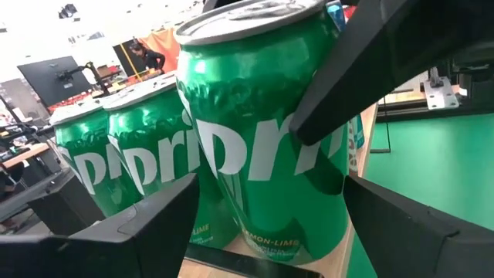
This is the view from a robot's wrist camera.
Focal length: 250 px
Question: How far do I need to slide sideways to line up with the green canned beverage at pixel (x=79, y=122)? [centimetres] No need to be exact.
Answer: It comes to 13 centimetres to the left.

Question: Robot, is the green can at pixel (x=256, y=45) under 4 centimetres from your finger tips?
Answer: No

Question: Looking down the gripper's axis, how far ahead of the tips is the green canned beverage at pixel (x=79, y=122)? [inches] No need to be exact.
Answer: 3 inches ahead.

